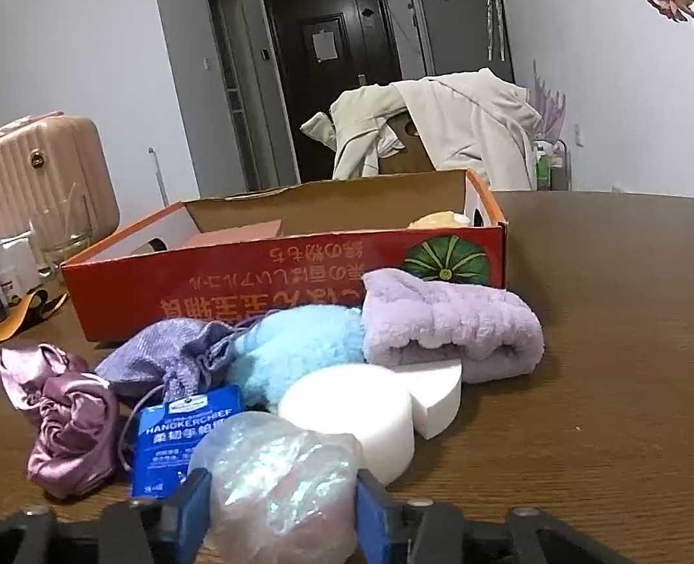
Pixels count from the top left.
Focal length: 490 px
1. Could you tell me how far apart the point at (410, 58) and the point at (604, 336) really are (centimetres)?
Around 464.0 centimetres
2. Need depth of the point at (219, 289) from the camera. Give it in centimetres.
Around 32.4 centimetres
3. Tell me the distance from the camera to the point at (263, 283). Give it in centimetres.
Around 31.7 centimetres
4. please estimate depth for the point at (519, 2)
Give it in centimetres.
Around 219.6 centimetres
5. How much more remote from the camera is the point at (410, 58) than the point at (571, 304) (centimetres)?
Around 400.9 centimetres
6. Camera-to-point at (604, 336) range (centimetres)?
Around 28.9 centimetres
